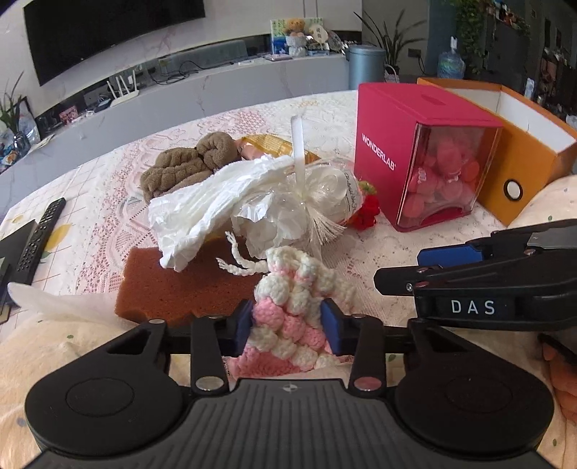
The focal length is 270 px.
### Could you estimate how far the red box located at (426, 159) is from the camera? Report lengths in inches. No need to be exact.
~8 inches.

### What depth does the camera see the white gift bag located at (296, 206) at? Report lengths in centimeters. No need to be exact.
~17 centimeters.

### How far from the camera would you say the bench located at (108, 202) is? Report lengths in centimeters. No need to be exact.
~33 centimeters.

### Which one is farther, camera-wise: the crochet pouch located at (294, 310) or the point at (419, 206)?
The point at (419, 206).

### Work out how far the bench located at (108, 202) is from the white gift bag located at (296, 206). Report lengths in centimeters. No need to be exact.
~31 centimeters.

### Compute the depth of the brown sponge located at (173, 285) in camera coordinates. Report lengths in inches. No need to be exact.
~7 inches.

